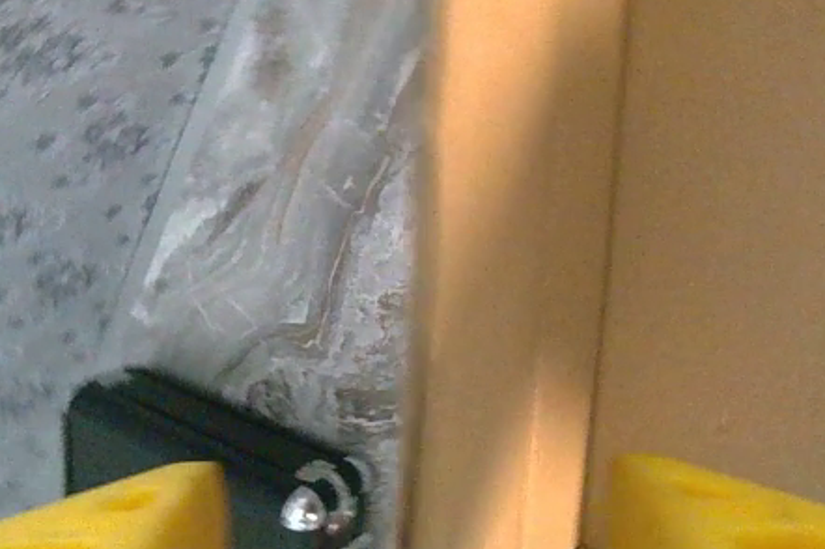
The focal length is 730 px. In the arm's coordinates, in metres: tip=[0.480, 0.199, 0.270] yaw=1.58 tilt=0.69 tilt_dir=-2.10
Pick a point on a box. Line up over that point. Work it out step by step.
Box: pixel (712, 204)
Spot straight below the gripper: (752, 253)
Offset right in the image ≈ -0.015 m
Offset up in the image ≈ 0.018 m
Image right, in the arm's axes = (cos(yaw), sin(yaw)) = (cos(1.58), sin(1.58)) = (-0.009, 1.000)
Image up, in the arm's axes = (-sin(yaw), cos(yaw)) = (-1.000, -0.009)
Move = offset right · image right + offset up · image up = -0.015 · (-0.009, 1.000) + 0.018 · (-1.000, -0.009) = (-0.018, -0.015) m
Goal = tip + move = (0.480, 0.199) + (-0.018, -0.015) = (0.462, 0.184) m
Length of the move = √((-0.018)² + (-0.015)²) = 0.023 m
Lined up before moving (within 0.02 m)? 0.023 ≥ 0.02, so no
